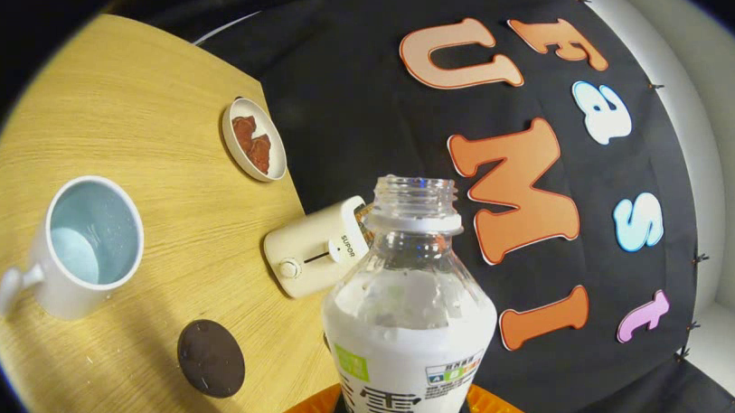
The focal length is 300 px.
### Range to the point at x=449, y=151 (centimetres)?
It's about 70.1 centimetres away.

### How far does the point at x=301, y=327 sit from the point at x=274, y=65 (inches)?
I'd say 33.5 inches.

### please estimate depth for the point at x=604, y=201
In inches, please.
25.7 inches.

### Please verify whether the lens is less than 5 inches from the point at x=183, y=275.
No

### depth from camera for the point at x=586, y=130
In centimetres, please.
About 66.6 centimetres.

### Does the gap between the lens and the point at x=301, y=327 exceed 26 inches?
No

